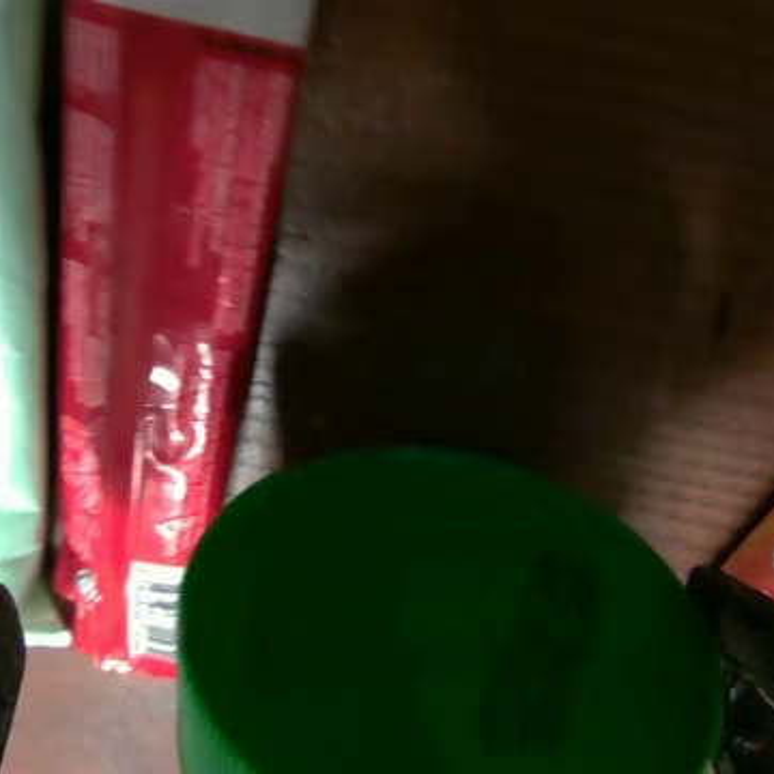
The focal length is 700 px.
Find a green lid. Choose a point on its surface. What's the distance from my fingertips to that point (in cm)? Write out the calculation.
Where the fingertips would meet: at (334, 640), depth ≈ 9.5 cm
Green lid: at (439, 620), depth ≈ 8.3 cm
Ahead = object depth - fingertip depth = 8.3 - 9.5 = -1.2 cm
Right of the fingertips ≈ 1.3 cm
Down from the fingertips ≈ -0.7 cm
Distance = √(ahead² + right² + down²) = √((-1.2)² + 1.3² + (-0.7)²) = 1.9 cm
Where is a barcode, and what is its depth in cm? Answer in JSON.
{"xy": [153, 579], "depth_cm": 12.1}
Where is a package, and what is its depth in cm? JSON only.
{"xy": [181, 65], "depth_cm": 8.2}
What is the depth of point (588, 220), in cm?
9.9
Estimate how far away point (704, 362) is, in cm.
10.8
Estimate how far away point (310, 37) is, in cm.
9.0
